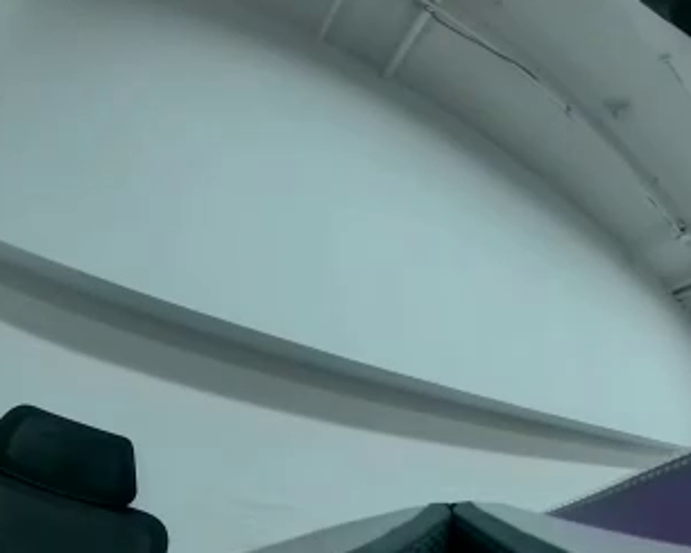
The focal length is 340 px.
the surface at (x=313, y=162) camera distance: 1.3 m
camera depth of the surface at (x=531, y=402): 1.1 m
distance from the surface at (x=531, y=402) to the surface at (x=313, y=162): 1.3 m
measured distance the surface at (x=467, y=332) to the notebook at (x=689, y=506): 1.1 m
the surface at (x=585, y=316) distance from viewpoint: 1.5 m
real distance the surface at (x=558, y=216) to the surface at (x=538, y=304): 0.9 m
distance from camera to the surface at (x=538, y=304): 1.4 m
